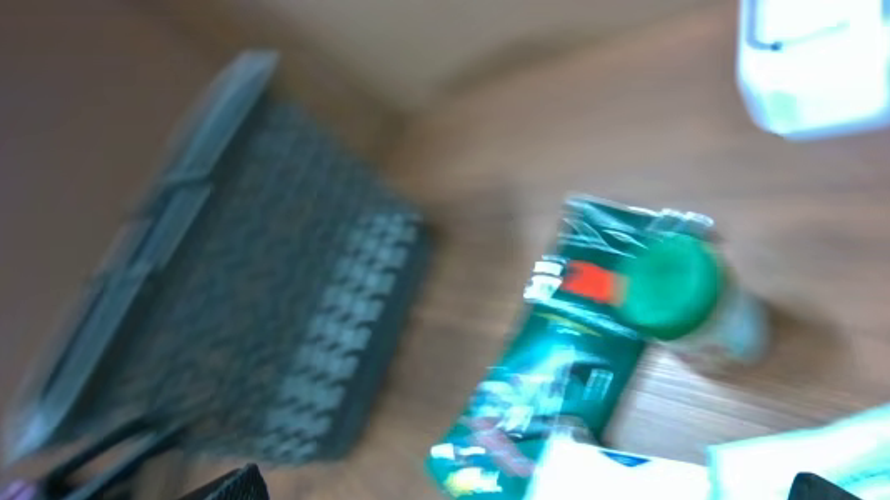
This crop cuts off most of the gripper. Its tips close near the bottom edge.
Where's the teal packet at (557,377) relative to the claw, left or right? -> right
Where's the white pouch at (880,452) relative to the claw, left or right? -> right
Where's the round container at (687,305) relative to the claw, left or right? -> right
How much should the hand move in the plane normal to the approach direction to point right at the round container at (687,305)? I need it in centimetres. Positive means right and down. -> [9.2, 6.1]
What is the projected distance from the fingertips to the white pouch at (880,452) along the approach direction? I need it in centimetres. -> 13.5
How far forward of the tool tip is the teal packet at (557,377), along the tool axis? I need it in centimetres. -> 29.5
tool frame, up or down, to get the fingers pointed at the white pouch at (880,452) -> down
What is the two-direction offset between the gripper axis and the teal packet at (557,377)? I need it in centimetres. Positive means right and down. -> [2.4, 16.6]
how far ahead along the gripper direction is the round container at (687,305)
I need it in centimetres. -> 20.9
